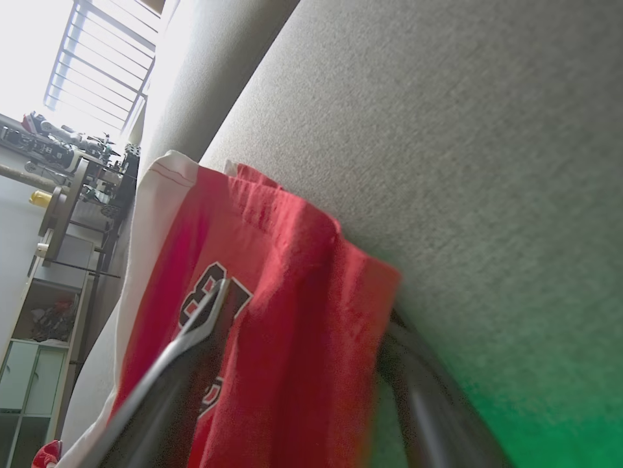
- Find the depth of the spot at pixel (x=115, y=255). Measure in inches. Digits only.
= 96.9
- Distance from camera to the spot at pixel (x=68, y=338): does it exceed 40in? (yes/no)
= Yes
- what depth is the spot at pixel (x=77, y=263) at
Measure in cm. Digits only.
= 239.2
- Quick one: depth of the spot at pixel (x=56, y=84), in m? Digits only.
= 3.173
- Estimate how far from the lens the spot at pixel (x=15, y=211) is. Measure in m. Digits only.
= 2.711
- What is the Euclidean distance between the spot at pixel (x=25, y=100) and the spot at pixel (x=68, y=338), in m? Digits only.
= 2.697
